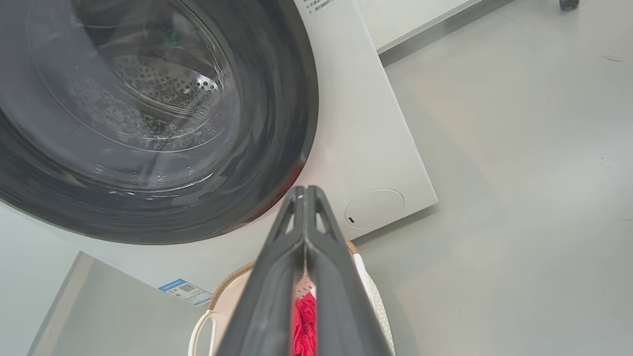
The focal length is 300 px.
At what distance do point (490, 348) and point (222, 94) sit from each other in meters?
0.53

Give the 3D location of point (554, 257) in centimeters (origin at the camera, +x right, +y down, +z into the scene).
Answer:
(36.6, 12.2, 44.8)

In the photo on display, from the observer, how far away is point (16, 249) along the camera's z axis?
1.04 metres

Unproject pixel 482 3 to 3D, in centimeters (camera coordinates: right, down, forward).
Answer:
(58.8, -61.8, 106.4)

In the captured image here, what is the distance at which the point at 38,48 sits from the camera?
0.36 metres

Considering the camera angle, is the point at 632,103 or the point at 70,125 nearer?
the point at 70,125

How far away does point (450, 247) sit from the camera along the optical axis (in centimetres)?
54.8

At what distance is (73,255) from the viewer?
121.2cm

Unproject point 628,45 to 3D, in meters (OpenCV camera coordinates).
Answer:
(0.680, -0.289, 0.629)

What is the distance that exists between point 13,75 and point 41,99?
0.04 metres

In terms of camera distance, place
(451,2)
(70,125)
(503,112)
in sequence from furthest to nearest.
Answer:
(451,2)
(503,112)
(70,125)

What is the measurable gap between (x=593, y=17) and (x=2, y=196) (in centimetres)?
127.5

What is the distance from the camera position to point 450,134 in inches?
28.94

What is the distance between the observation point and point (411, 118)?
855mm

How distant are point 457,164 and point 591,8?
585mm

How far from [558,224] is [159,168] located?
647 mm

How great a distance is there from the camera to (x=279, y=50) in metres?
0.36

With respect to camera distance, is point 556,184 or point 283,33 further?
point 556,184

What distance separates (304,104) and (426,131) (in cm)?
49.4

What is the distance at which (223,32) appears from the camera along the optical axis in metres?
0.36

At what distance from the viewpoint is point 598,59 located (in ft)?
2.13

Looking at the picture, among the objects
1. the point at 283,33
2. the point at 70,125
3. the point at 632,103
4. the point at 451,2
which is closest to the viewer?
the point at 283,33

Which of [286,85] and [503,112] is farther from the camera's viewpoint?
[503,112]
